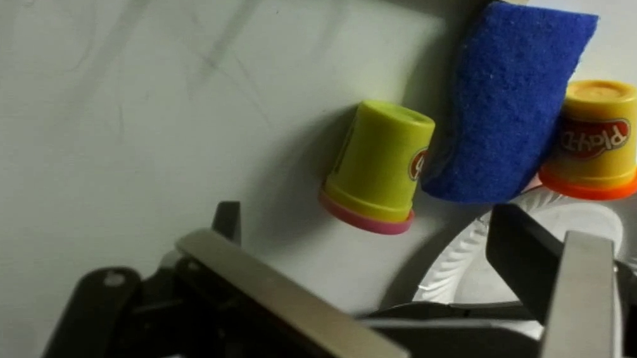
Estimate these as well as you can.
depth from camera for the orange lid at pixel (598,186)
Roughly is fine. Its depth is about 25 centimeters.
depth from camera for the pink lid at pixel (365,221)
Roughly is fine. Its depth is about 22 centimeters.
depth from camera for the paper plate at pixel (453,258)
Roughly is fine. Its depth is about 32 centimeters.
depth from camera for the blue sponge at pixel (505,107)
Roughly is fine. Its depth is about 24 centimeters.
